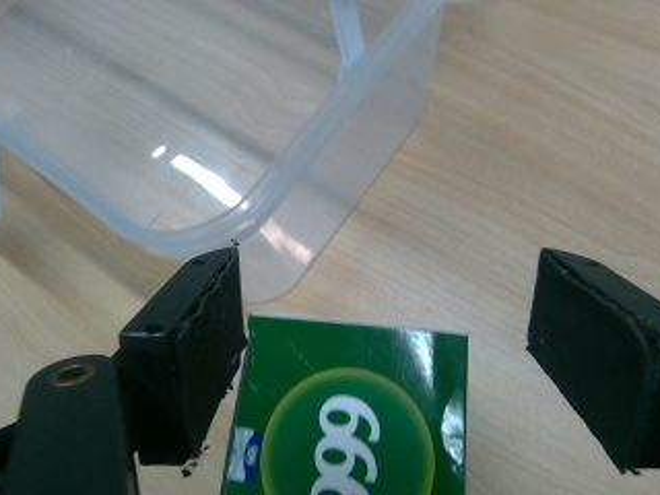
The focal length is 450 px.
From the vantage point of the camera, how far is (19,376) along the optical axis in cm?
23.9

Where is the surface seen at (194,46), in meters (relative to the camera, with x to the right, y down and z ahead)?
(-0.092, -0.137, 0.308)

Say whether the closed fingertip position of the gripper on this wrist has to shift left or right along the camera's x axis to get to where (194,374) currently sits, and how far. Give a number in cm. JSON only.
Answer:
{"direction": "left", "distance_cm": 3.5}

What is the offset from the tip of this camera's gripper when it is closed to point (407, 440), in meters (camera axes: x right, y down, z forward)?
(0.011, 0.053, 0.025)

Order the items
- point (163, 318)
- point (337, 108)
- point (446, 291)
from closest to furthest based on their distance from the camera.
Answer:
1. point (163, 318)
2. point (337, 108)
3. point (446, 291)

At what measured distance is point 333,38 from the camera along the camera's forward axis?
29.8cm

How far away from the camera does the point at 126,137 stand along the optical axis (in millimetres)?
287

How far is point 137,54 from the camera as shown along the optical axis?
311mm

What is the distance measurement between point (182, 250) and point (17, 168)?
0.692 feet

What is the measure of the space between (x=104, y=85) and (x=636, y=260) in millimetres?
339

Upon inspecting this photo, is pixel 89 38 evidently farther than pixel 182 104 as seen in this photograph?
Yes

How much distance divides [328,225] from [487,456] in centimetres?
13.4

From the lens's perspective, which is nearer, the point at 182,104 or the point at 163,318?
the point at 163,318

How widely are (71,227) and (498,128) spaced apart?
258 millimetres

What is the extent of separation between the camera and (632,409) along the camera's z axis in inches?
2.61

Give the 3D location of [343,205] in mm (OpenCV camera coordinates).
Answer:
(7, -22, 237)

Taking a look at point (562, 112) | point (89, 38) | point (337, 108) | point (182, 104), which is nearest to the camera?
point (337, 108)

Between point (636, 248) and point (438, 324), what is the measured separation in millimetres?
112

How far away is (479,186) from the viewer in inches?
9.79

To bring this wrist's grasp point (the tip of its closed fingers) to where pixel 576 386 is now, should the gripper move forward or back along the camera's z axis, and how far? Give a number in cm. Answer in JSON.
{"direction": "back", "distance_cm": 3.1}

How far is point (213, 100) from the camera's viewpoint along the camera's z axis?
0.29m

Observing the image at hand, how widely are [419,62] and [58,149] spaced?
0.23 metres

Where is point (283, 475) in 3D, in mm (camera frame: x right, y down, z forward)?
(-14, 70, 138)

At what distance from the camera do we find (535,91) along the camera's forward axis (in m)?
0.27

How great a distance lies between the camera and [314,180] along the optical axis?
196 millimetres

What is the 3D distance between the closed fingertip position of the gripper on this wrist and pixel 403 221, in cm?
13.9

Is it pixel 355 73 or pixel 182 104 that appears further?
pixel 182 104
